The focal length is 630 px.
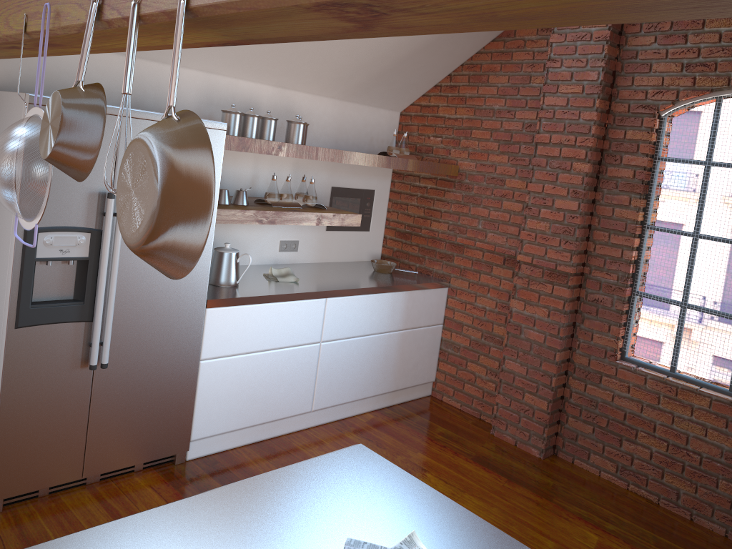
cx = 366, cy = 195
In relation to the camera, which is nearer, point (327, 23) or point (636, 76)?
point (327, 23)

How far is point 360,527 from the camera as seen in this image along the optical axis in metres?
1.37

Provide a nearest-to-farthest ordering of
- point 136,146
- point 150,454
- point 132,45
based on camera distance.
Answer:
point 136,146
point 132,45
point 150,454

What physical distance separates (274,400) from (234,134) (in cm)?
154

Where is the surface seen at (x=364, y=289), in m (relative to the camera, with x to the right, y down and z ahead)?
(-0.01, 0.59, 3.98)

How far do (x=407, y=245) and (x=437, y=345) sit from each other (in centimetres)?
80

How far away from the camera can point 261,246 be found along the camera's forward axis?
4272 millimetres

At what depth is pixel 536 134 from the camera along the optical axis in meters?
3.98

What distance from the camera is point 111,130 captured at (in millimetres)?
2750

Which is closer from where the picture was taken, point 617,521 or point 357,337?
point 617,521

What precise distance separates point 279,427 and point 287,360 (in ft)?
1.34

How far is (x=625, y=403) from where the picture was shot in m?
3.64

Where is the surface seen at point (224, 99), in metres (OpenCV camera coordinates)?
(-0.88, -0.60, 3.92)

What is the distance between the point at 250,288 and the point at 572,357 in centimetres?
201

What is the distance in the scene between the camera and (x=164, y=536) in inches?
49.5

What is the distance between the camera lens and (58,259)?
266 cm

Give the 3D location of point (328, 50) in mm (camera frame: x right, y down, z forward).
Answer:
(-236, -914, 3963)

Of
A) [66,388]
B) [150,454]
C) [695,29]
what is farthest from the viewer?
[695,29]

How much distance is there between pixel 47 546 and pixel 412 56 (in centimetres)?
364

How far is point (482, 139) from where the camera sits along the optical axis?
4454mm

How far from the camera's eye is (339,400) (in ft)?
13.0

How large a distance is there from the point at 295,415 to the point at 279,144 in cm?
162

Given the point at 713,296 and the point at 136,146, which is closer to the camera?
the point at 136,146
